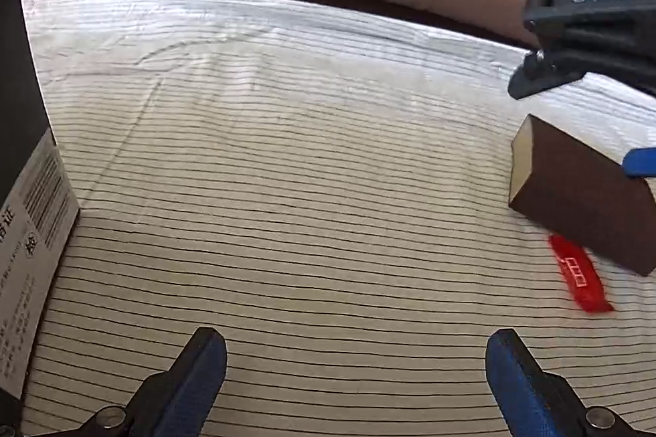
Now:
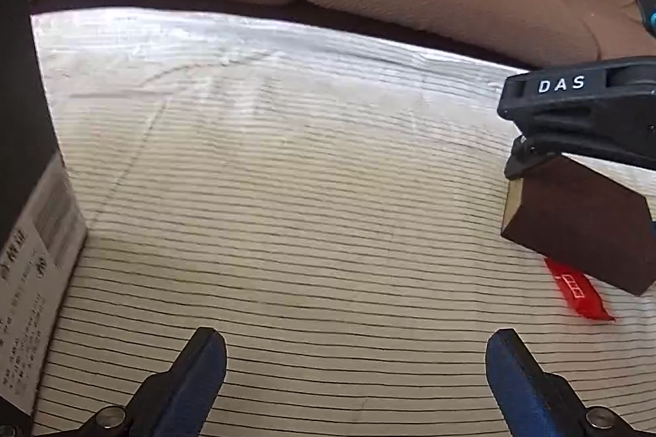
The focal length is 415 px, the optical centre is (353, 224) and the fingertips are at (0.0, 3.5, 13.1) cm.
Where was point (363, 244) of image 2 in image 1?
[361, 223]
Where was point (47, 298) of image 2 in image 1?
[37, 279]
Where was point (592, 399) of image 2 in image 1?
[593, 390]
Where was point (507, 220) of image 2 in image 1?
[515, 190]
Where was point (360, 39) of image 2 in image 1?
[360, 16]
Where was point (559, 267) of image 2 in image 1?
[563, 247]
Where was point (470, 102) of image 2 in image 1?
[472, 81]
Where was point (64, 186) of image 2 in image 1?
[55, 164]
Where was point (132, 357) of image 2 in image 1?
[124, 339]
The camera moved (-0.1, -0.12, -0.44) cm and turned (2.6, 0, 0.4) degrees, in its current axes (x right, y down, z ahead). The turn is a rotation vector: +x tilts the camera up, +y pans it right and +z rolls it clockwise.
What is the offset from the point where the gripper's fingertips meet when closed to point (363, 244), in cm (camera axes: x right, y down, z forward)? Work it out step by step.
Match in image 1: (361, 223)
Lens distortion: small
Corrected for the turn = (361, 223) rotated by (-2.6, 0, -0.4) degrees = (361, 242)
Parallax in x = 361 - 363 = -2 px, too small to triangulate
Depth by eye ≈ 17.8 cm
Right of the camera = (x - centre x) · depth / focal length = (363 - 353) · 17.8 / 415 = 0.4 cm
Down from the camera = (y - centre y) · depth / focal length = (244 - 224) · 17.8 / 415 = 0.9 cm
Offset = (right, down, depth) - fingertips = (0.4, 0.9, 17.8) - (0.0, 3.5, 13.1) = (0.4, -2.6, 4.7) cm
Between the fingers? no
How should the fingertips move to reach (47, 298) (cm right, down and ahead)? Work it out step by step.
Match in image 1: (37, 279)
Lens distortion: too large to triangulate
Depth by eye ≈ 11.4 cm
Right of the camera ≈ -10.7 cm
Down from the camera ≈ 2.6 cm
Offset = (right, down, depth) - fingertips = (-10.7, 2.6, 11.4) - (0.0, 3.5, 13.1) = (-10.7, -0.9, -1.7) cm
Between the fingers? no
